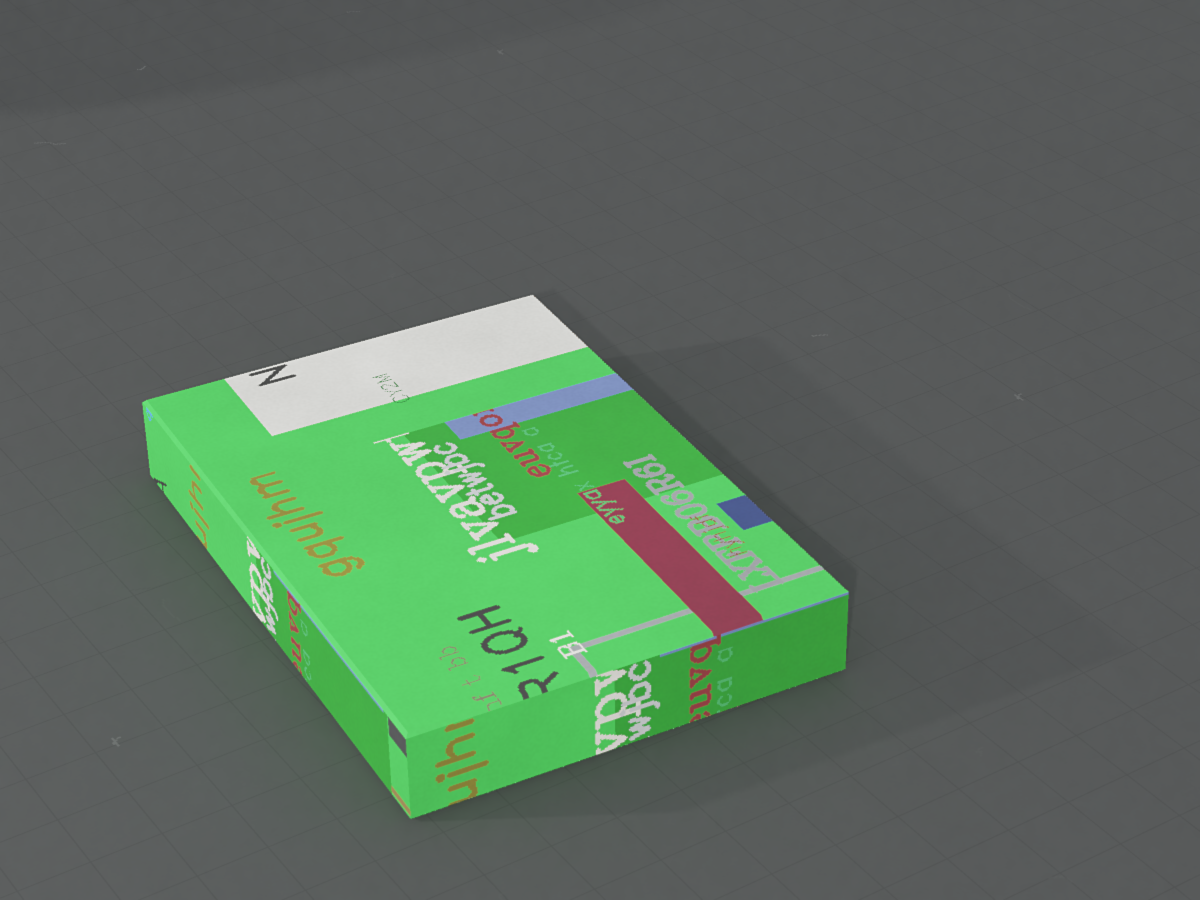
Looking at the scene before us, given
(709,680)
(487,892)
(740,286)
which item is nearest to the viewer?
(487,892)

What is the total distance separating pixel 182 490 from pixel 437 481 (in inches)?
2.36

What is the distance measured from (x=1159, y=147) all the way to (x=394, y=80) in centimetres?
21.4

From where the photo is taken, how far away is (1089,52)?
2.778ft

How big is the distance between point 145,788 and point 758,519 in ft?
0.45

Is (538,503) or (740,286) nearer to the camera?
(538,503)

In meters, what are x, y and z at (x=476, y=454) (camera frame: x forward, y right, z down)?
(0.631, -0.026, 0.001)

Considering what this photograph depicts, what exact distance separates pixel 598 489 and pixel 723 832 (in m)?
0.09

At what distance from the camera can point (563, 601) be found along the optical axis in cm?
58.5

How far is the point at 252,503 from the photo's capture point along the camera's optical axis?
61.6cm

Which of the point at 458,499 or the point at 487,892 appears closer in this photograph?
the point at 487,892

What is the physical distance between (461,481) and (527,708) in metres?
0.08

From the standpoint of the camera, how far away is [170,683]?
1.964 feet

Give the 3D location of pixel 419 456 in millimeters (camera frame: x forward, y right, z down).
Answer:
(631, -39, 1)

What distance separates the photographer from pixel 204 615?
618 mm

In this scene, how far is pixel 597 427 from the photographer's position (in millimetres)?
640

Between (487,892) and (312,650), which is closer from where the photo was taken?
(487,892)

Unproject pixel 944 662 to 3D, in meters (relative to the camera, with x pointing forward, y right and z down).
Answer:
(0.601, 0.070, 0.043)

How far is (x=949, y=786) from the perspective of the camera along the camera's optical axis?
1.863 ft

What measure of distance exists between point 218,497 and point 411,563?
0.162 ft

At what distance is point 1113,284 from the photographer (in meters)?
0.73

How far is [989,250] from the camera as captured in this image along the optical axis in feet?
2.45

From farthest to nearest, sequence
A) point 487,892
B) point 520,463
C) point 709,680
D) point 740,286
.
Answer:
point 740,286 → point 520,463 → point 709,680 → point 487,892
